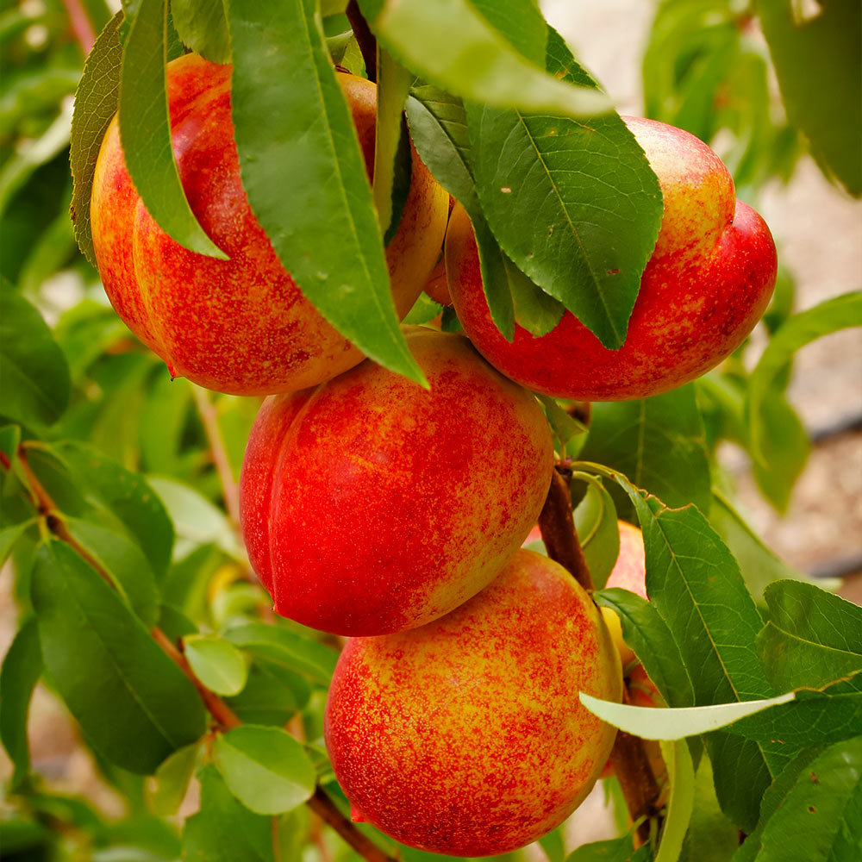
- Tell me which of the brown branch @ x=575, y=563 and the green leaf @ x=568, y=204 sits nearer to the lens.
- the green leaf
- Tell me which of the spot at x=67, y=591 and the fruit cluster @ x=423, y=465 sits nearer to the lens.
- the fruit cluster @ x=423, y=465
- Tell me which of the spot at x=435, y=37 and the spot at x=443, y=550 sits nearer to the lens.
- the spot at x=435, y=37
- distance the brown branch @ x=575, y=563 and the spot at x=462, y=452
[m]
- approximately 0.058 m
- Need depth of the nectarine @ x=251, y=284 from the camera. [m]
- approximately 0.271 m
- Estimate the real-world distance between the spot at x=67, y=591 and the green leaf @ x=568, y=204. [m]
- approximately 0.188 m
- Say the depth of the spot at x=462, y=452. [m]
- approximately 0.293 m
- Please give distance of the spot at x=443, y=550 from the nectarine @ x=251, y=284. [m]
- approximately 0.066 m
